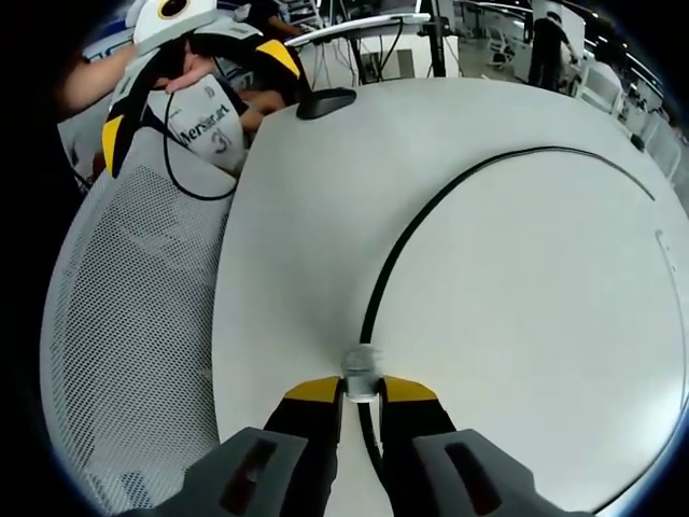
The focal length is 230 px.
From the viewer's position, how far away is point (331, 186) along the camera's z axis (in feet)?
0.652

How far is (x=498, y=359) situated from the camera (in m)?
0.106

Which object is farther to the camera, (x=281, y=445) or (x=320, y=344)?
(x=320, y=344)

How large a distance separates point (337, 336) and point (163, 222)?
21.4 centimetres

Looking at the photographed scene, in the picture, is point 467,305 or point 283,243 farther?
point 283,243

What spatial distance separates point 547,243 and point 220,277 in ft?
0.902

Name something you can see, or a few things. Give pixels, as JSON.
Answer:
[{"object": "cable gland", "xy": [361, 371]}]

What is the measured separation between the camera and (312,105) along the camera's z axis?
10.85 inches

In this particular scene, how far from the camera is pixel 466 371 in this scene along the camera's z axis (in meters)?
0.108

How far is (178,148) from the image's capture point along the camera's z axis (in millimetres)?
184

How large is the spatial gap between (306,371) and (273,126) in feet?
1.191

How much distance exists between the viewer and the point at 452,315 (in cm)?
12.5

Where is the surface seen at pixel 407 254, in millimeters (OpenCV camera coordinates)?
(36, -9, 150)

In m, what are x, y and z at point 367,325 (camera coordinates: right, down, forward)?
(0.008, 0.033, 0.127)

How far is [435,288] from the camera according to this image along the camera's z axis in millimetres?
136

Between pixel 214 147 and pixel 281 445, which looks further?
pixel 214 147

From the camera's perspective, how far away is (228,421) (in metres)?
0.118

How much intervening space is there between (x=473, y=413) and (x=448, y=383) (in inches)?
0.97
